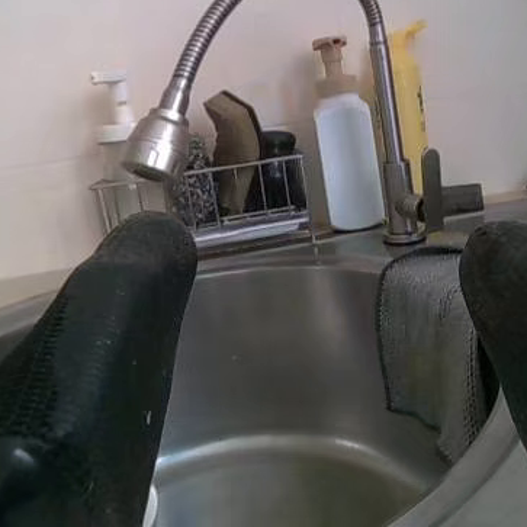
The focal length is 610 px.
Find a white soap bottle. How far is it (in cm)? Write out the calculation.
Position in the image: (341, 113)
Opposite edges: (330, 36), (359, 229)
Apparent span = √((359 - 330)² + (229 - 36)²) = 195 px
Physical span ≈ 18.5 cm
Distance from the camera = focal length · physical span / apparent span = 610 · 18.5 / 195 = 57.9 cm
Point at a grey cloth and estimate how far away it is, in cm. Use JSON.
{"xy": [431, 360], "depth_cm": 40.9}
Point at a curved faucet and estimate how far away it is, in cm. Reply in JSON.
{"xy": [158, 143], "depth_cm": 37.2}
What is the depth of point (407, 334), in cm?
43.6
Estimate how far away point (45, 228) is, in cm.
59.7
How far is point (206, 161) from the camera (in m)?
0.56
